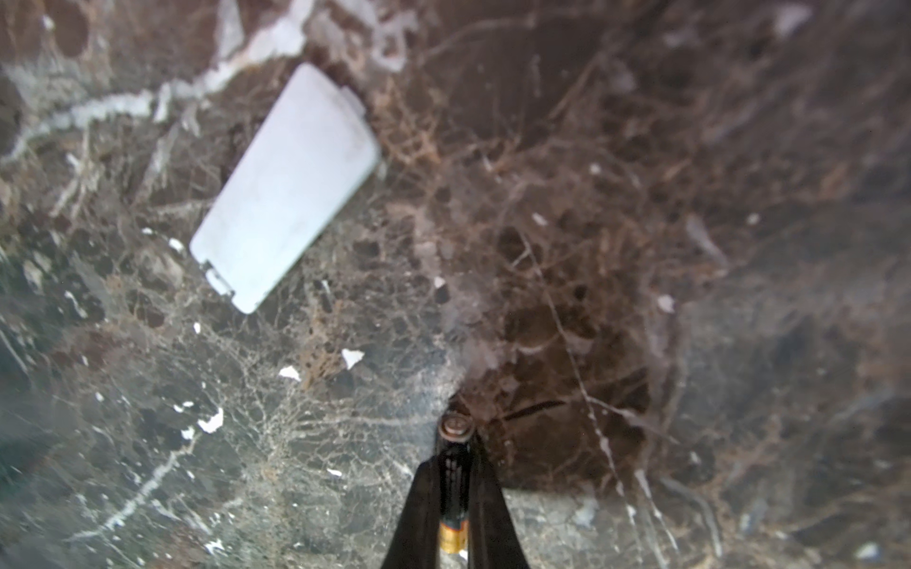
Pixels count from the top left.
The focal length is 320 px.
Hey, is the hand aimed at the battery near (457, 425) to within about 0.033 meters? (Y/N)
Y.

